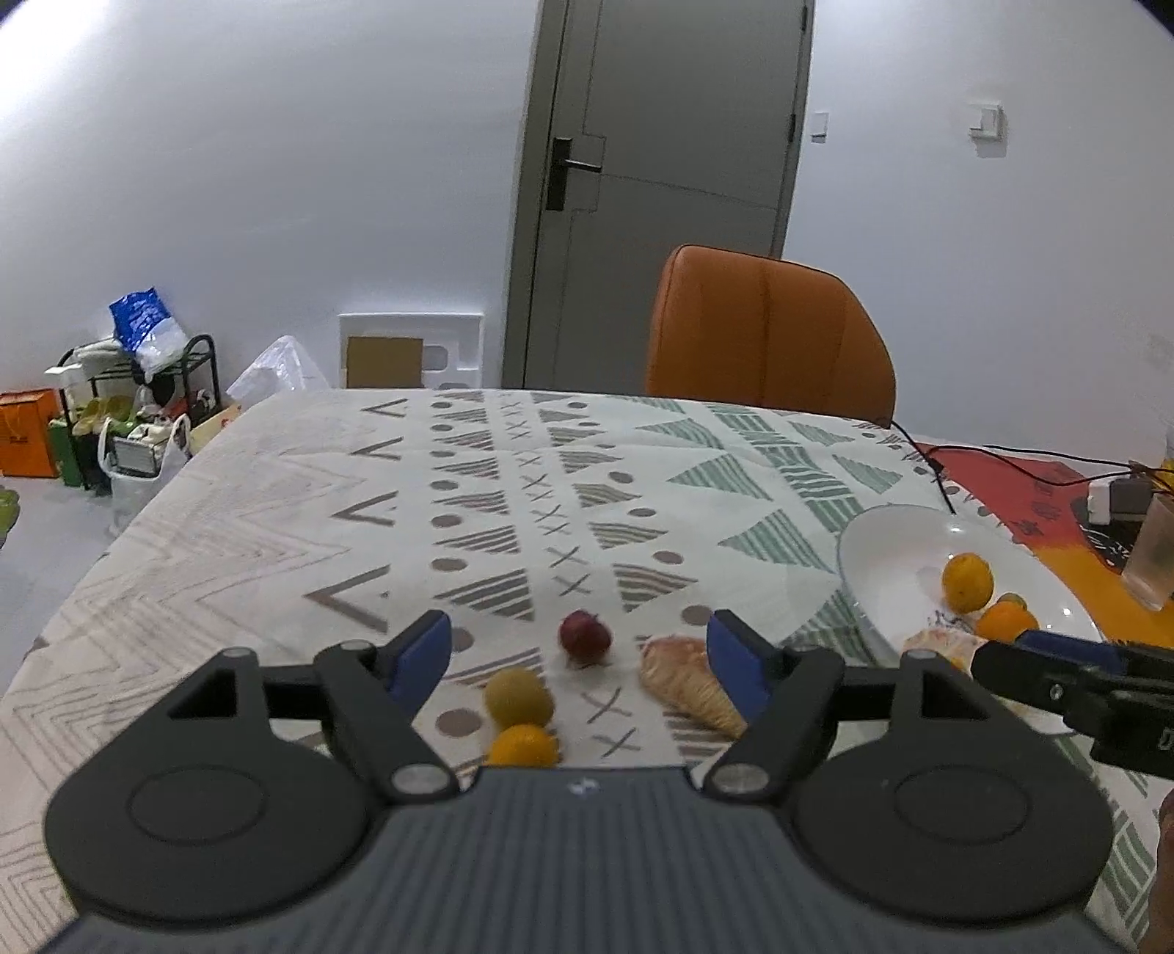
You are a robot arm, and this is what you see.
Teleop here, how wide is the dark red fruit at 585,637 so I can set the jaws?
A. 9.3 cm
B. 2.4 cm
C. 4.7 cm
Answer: B
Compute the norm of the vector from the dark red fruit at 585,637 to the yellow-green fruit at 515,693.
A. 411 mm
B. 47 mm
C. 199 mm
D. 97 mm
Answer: B
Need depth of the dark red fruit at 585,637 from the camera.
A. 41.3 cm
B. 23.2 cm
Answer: B
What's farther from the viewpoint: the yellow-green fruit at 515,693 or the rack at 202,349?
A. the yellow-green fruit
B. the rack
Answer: B
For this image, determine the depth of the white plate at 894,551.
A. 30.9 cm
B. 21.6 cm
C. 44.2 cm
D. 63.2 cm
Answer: A
